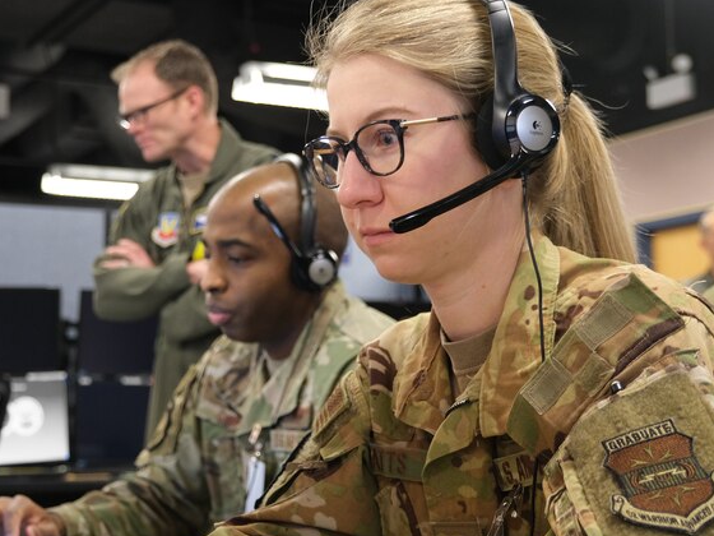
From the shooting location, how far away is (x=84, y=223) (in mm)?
7744

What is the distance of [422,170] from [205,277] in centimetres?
89

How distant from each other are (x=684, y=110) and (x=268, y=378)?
550cm

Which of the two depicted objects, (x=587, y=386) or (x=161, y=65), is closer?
(x=587, y=386)

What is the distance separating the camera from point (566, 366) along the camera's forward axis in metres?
0.96

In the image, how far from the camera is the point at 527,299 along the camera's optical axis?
3.48 feet

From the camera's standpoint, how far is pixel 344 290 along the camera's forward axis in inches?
80.6

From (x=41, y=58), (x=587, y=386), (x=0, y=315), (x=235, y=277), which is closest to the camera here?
(x=587, y=386)

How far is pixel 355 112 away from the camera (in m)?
1.12

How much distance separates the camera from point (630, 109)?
24.2ft

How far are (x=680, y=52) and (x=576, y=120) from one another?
6.02m

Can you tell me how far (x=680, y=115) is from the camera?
23.0 ft

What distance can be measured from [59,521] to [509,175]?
98cm

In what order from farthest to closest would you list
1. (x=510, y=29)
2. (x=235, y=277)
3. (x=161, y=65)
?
(x=161, y=65), (x=235, y=277), (x=510, y=29)

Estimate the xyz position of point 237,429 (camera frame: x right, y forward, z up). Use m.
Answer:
(-0.19, 1.92, -0.26)

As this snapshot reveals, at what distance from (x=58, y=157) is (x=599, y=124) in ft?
32.3

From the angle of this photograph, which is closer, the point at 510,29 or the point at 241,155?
the point at 510,29

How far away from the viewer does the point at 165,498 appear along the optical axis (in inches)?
75.9

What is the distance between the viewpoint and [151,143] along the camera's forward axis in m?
3.06

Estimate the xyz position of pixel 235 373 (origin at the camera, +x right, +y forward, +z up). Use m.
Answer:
(-0.21, 2.04, -0.18)

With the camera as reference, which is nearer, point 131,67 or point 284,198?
point 284,198

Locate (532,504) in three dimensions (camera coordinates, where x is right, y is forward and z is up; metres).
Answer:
(0.14, 1.02, -0.20)

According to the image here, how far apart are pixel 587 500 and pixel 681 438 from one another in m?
0.08
